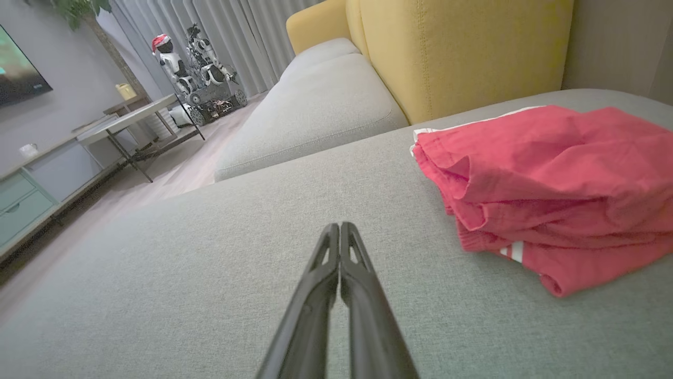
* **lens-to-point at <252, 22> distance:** 3.12 m
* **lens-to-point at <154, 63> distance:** 3.27 m
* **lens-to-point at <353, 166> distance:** 0.38 m
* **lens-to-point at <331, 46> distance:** 1.99 m
